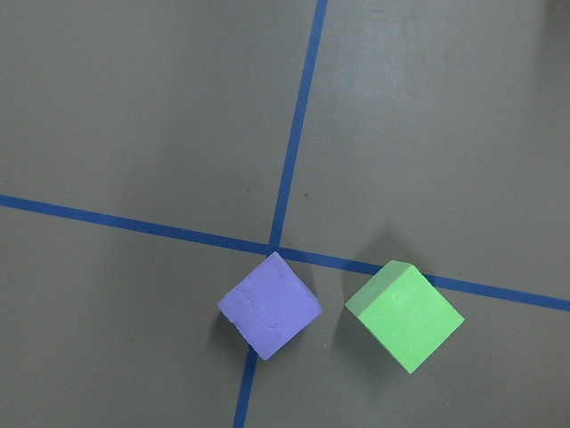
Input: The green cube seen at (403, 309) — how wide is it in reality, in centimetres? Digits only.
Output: 7.7
